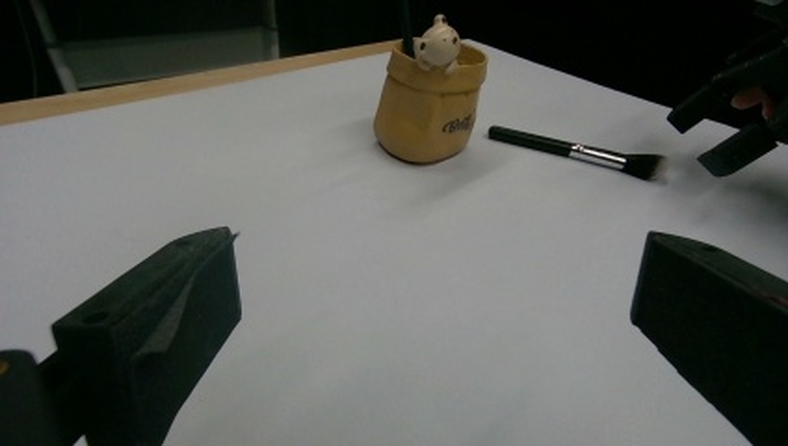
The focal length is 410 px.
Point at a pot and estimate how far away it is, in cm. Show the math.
Pixel: (428, 101)
Opposite edges: (414, 162), (447, 24)
Size in pixels = √((447 − 414)² + (162 − 24)²) = 142 px
Real size ≈ 9.9 cm
Distance = focal length × real size / size in pixels = 410 × 9.9 / 142 = 28.6 cm
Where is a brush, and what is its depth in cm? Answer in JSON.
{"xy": [577, 149], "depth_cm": 35.4}
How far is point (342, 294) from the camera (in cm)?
21.1
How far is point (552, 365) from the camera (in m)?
0.190
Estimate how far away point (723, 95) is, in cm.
33.2
